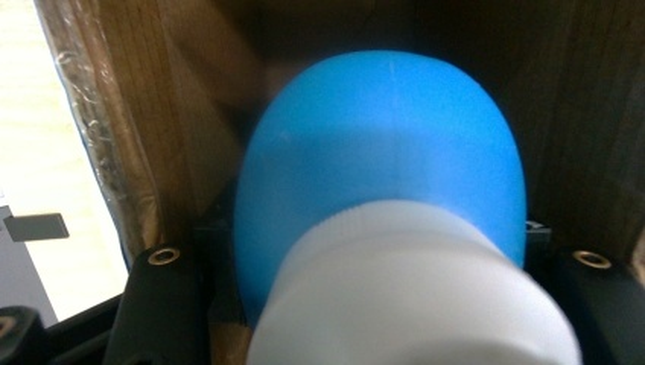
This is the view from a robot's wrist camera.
[request] Give me the range from the camera to pixel (37, 199).
[reply] Approximately 255 millimeters.
[request] Give me the range from the camera to pixel (361, 196).
[reply] Approximately 75 millimeters.
[request] Give me the range from the camera to pixel (40, 158).
[reply] Approximately 243 millimeters.
[request] Give me the range from the camera to pixel (157, 301).
[reply] Approximately 69 millimeters.
